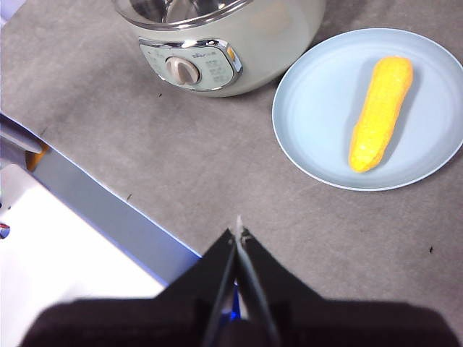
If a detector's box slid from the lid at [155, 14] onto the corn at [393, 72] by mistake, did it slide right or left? right
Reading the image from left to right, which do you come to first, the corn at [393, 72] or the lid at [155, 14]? the lid
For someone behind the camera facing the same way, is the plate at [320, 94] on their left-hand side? no
